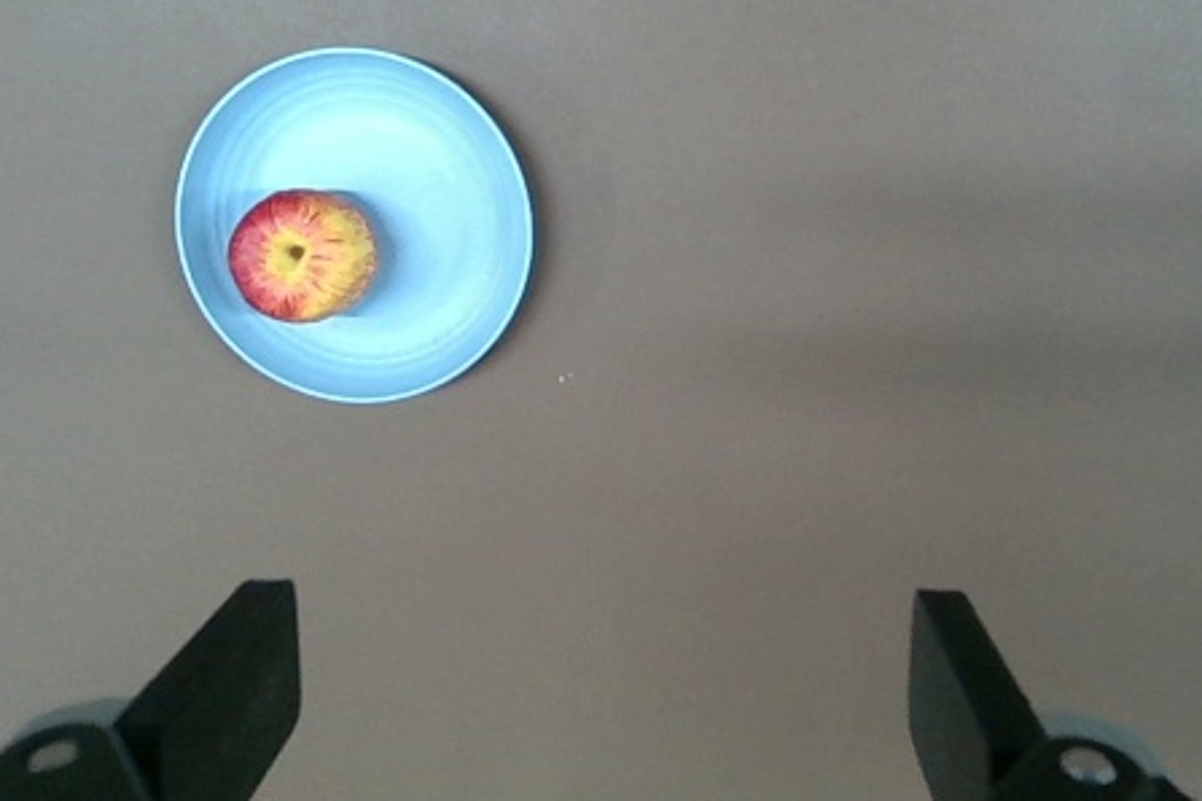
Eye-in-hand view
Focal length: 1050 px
Prompt: Measured side to side, is the blue plate larger than 330 mm?
Response: No

Prompt: How wide does the red-and-yellow apple at pixel (302, 251) measure? Use millimeters. Use a full sentence.
Response: The estimated width of the red-and-yellow apple at pixel (302, 251) is 75 mm.

Prompt: Please report the distance between the lens and the red-and-yellow apple at pixel (302, 251). Use millimeters. Use a full sentence.
Response: The red-and-yellow apple at pixel (302, 251) has a depth from the camera of 541 mm.

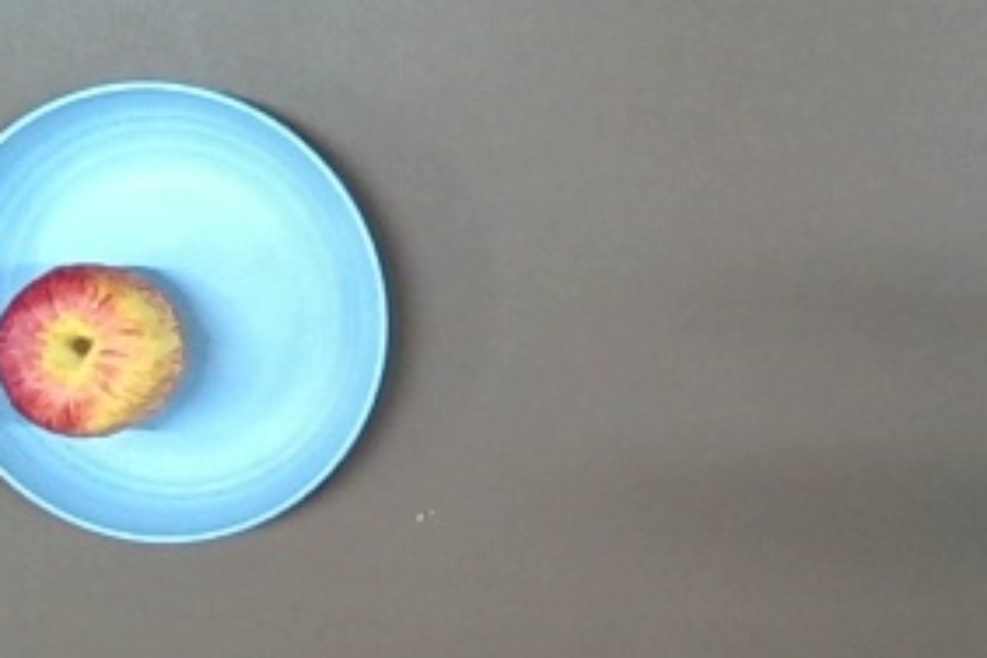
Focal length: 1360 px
Prompt: Please report the distance between the lens and the blue plate. Use millimeters. Use a full sentence.
Response: The blue plate has a depth from the camera of 585 mm.

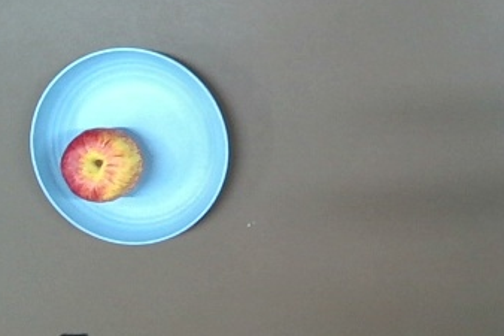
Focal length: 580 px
Prompt: Please report the distance between the lens and the red-and-yellow apple at pixel (103, 162). Use millimeters. Use a full sentence.
Response: The red-and-yellow apple at pixel (103, 162) has a depth from the camera of 542 mm.

